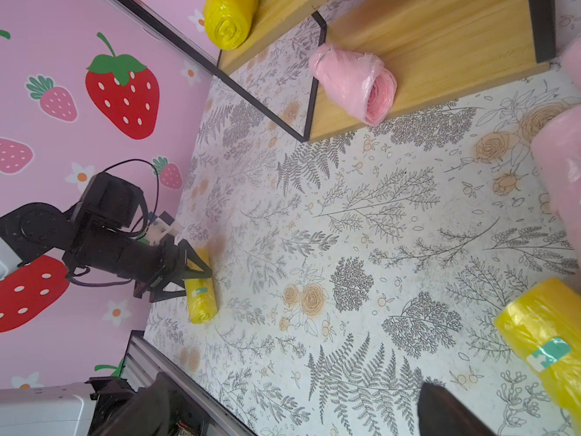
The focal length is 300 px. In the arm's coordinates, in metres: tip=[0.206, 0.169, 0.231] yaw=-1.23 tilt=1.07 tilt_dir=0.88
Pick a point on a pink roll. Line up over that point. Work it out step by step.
Pink roll: pixel (358, 82)
Where the gripper would land: (478, 383)
Offset right in the picture ≈ -0.045 m
Offset up in the picture ≈ 0.295 m
Picture right, in the arm's axes = (cos(yaw), sin(yaw)) = (cos(-1.23), sin(-1.23)) = (0.334, -0.942)
Picture up, in the arm's axes = (-sin(yaw), cos(yaw)) = (0.942, 0.334)
Move = offset right × picture right + offset up × picture up = -0.045 × (0.334, -0.942) + 0.295 × (0.942, 0.334) = (0.263, 0.141) m
New position = tip + move = (0.206, 0.169) + (0.263, 0.141) = (0.469, 0.310) m
Distance to move = √(0.263² + 0.141²) = 0.298 m
Lined up before moving (within 0.02 m)? 0.298 ≥ 0.02, so no
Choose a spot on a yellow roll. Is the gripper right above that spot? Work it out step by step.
Yellow roll: pixel (223, 4)
Where the gripper would land: (478, 383)
Offset right in the picture ≈ -0.100 m
Offset up in the picture ≈ 0.310 m
Picture right, in the arm's axes = (cos(yaw), sin(yaw)) = (cos(-1.23), sin(-1.23)) = (0.334, -0.942)
Picture up, in the arm's axes = (-sin(yaw), cos(yaw)) = (0.942, 0.334)
Move = offset right × picture right + offset up × picture up = -0.100 × (0.334, -0.942) + 0.310 × (0.942, 0.334) = (0.259, 0.198) m
New position = tip + move = (0.206, 0.169) + (0.259, 0.198) = (0.465, 0.367) m
Distance to move = √(0.259² + 0.198²) = 0.326 m
Lined up (within 0.02 m)? 0.326 ≥ 0.02, so no
